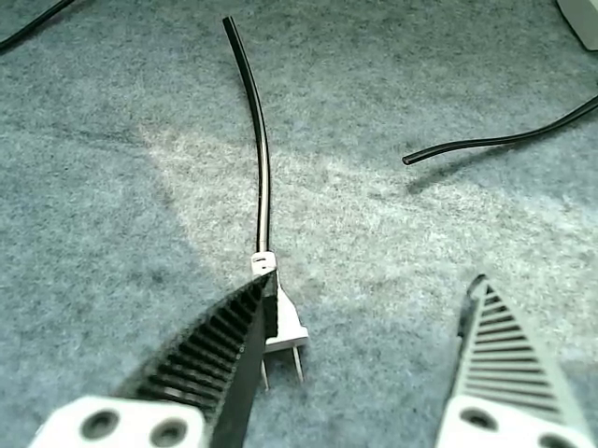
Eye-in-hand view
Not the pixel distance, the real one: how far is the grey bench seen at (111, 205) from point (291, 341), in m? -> roughly 0.099 metres
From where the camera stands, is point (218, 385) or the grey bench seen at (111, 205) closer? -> point (218, 385)
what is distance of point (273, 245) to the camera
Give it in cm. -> roughly 17.9 centimetres
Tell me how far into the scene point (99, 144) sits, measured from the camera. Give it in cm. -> roughly 19.8 centimetres
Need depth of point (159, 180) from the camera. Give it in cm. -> roughly 19.0 centimetres
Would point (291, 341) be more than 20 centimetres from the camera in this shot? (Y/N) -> N
